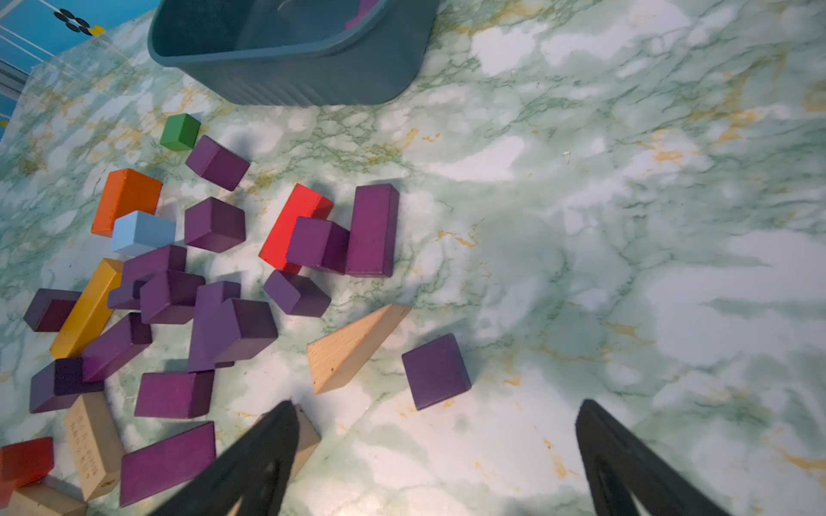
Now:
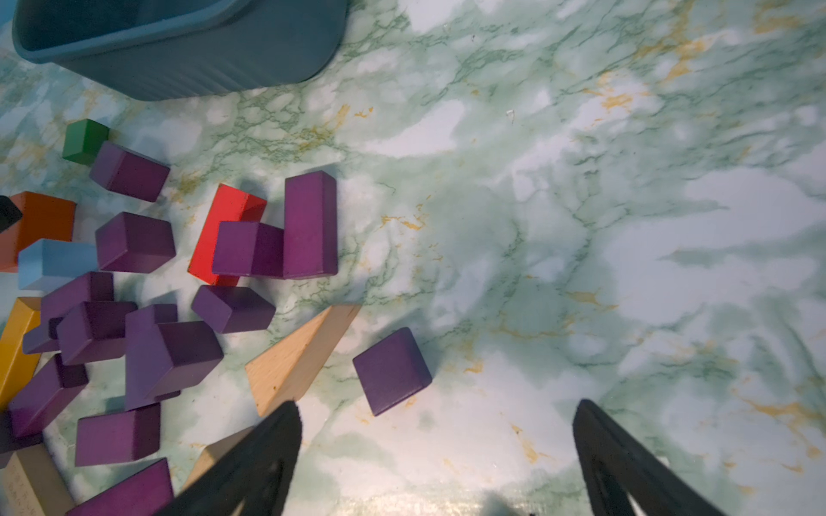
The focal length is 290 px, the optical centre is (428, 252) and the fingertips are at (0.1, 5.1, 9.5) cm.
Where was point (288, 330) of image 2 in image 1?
[341, 321]
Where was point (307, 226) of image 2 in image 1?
[371, 230]
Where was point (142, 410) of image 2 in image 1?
[201, 374]
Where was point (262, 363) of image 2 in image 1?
[323, 345]
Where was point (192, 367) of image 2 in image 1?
[253, 342]
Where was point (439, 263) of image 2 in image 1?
[488, 280]
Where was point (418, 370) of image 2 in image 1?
[459, 375]
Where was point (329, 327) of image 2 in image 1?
[384, 323]
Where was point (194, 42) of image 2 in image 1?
[299, 65]
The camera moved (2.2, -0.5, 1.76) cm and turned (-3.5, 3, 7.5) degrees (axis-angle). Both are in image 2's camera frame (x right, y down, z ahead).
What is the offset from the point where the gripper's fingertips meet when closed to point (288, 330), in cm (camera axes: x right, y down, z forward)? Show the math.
Match in image 1: (341, 321)
Lens distortion: small
Corrected for the turn = (341, 321) rotated by (3.5, -3, -7.5) degrees = (334, 315)
Disparity in x = 334 − 288 = 46 px
Pixels from centre = 334 − 428 = -94 px
Depth = (focal length × move right − pixels from centre × move ahead) ÷ disparity = (290 × 2.2 − (-94) × 1.76) ÷ 46 = (638 − (-165.44)) ÷ 46 = 803.44 ÷ 46 = 17.5 cm
Right of the camera ≈ -8.5 cm
Down from the camera ≈ 4.4 cm
Offset = (right, down, depth) − fingertips = (-8.5, 4.4, 17.5) − (0.1, 5.1, 9.5) = (-8.6, -0.7, 8.0) cm
Would the fingertips close on that exact spot? no
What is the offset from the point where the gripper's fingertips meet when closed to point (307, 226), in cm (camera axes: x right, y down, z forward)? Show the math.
Match in image 1: (371, 230)
Lens distortion: small
Corrected for the turn = (371, 230) rotated by (3.5, -3, -7.5) degrees = (351, 221)
Disparity in x = 351 − 307 = 44 px
Pixels from centre = 351 − 428 = -77 px
Depth = (focal length × move right − pixels from centre × move ahead) ÷ disparity = (290 × 2.2 − (-77) × 1.76) ÷ 44 = (638 − (-135.52)) ÷ 44 = 773.52 ÷ 44 = 17.6 cm
Right of the camera = (x − centre x) × depth ÷ focal length = (307 − 428) × 17.6 ÷ 290 = -7.3 cm
Down from the camera = (y − centre y) × depth ÷ focal length = (226 − 252) × 17.6 ÷ 290 = -1.6 cm
Offset = (right, down, depth) − fingertips = (-7.3, -1.6, 17.6) − (0.1, 5.1, 9.5) = (-7.4, -6.7, 8.1) cm
Would the fingertips close on that exact spot? no
